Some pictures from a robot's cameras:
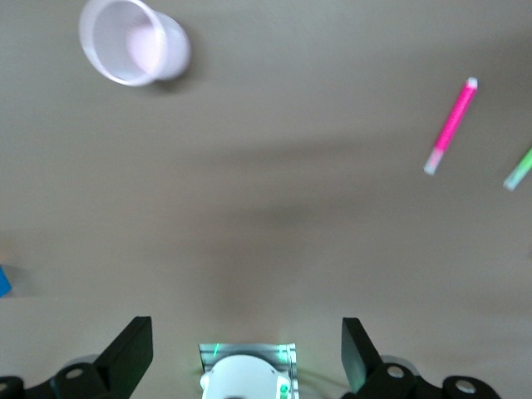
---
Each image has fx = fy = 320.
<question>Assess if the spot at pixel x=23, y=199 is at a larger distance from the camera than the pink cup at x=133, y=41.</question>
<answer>Yes.</answer>
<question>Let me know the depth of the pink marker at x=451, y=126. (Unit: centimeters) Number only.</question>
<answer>44.3</answer>
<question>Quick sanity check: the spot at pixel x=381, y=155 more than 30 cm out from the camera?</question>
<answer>Yes.</answer>
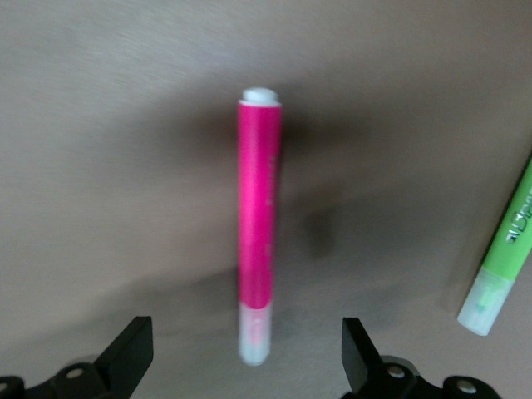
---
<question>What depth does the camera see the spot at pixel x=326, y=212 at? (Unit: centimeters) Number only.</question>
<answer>16.0</answer>
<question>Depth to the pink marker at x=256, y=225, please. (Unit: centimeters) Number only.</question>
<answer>14.3</answer>
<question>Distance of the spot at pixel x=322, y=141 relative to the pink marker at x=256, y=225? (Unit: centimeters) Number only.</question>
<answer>4.9</answer>
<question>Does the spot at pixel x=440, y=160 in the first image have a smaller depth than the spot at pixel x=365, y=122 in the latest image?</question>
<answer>No.</answer>
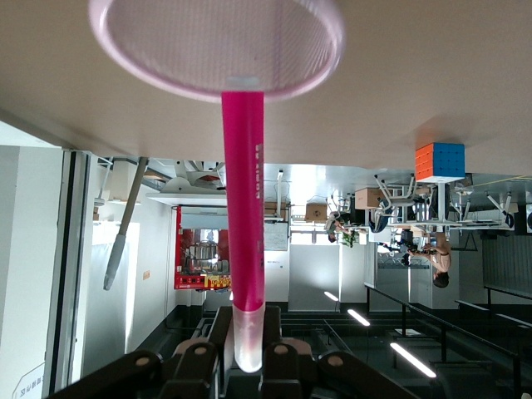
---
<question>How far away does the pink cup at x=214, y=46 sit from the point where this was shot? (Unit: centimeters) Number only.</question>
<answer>12.2</answer>
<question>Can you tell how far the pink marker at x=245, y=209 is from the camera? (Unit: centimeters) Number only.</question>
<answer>11.4</answer>
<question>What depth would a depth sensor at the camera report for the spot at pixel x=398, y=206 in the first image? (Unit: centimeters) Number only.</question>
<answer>50.5</answer>
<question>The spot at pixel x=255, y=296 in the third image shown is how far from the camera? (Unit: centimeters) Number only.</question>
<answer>13.0</answer>
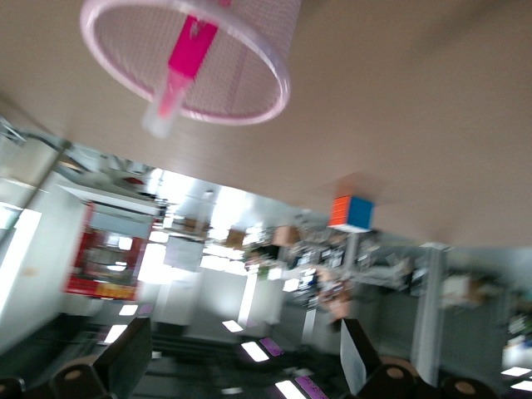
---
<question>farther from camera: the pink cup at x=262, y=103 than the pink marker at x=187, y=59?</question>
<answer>Yes.</answer>
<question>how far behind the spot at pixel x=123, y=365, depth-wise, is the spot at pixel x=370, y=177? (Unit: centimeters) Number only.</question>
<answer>40.6</answer>
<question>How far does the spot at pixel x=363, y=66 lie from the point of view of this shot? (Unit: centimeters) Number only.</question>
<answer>25.6</answer>
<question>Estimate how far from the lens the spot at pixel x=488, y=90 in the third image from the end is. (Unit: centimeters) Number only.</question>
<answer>14.4</answer>
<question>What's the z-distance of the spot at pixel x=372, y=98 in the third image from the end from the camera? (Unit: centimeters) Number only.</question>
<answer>14.1</answer>
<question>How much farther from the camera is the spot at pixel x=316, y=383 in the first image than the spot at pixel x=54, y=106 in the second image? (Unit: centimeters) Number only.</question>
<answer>55.9</answer>
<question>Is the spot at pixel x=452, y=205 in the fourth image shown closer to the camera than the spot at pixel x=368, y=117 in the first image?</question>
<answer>No.</answer>
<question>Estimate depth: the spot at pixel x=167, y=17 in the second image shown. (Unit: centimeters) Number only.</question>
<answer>12.1</answer>
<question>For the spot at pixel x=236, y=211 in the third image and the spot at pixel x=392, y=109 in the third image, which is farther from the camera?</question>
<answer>spot at pixel x=392, y=109 in the third image</answer>
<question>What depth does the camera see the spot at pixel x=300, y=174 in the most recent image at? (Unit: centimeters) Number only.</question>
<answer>59.0</answer>
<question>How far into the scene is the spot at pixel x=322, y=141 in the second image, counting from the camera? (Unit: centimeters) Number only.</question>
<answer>14.6</answer>
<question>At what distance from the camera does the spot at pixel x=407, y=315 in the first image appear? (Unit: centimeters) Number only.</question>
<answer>59.4</answer>
